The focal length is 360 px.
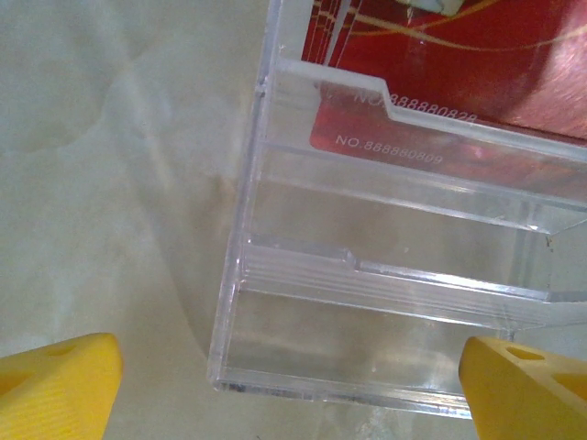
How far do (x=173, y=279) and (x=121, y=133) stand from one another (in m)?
0.051

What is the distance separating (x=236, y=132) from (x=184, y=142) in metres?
0.017

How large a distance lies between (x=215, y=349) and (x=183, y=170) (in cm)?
6.1

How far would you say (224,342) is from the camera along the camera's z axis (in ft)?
0.400

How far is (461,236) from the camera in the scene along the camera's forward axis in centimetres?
13.0

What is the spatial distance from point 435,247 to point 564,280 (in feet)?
0.174

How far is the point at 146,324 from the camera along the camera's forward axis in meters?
0.119

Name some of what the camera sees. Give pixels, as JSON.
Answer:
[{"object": "clear plastic stand", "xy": [385, 276]}]

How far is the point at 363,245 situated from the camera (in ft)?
0.414

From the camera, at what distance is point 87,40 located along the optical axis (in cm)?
11.7

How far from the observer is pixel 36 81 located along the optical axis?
11.5 cm

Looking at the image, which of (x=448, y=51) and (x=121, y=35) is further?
(x=121, y=35)

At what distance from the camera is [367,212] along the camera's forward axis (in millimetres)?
126

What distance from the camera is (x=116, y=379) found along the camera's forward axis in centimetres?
9.4

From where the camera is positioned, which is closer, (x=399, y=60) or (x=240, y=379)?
(x=399, y=60)

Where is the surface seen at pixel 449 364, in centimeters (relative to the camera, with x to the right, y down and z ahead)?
(5.9, 5.1, 13.0)

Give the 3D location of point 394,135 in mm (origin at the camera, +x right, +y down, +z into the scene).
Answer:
(25, -21, 85)
